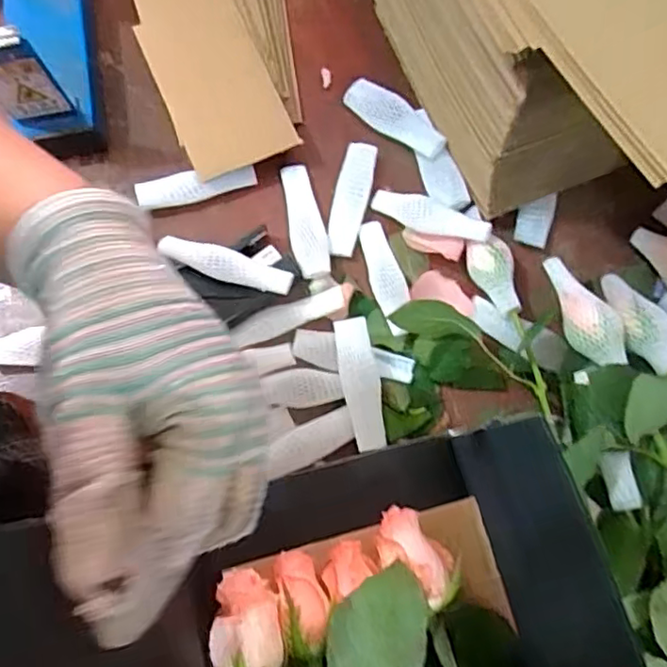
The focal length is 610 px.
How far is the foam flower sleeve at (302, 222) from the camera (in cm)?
45.2
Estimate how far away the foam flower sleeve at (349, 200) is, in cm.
46.0
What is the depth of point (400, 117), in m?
0.46
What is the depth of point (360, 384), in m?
0.42
